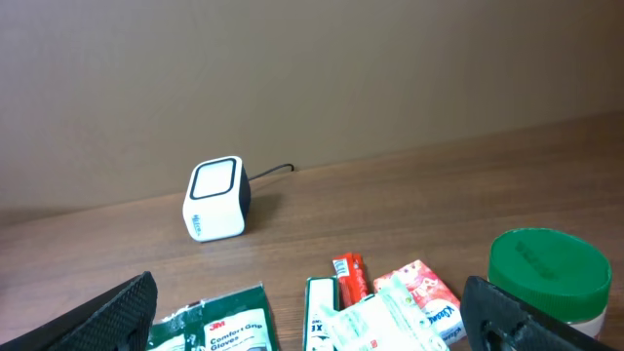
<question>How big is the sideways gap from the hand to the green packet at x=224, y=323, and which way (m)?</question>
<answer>The horizontal offset in the image from the tool tip to the green packet at x=224, y=323 is 0.085 metres to the left.</answer>
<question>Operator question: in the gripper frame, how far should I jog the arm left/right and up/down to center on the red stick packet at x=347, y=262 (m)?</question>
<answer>To center the red stick packet at x=347, y=262 on the tool axis, the gripper moves 0.042 metres to the right and 0.167 metres down.</answer>
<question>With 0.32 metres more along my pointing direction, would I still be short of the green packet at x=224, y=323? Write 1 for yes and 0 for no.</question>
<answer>0</answer>
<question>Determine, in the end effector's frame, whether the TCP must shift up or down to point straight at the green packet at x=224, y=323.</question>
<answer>To aim directly at the green packet at x=224, y=323, the end effector must shift, in its own frame, down.</answer>
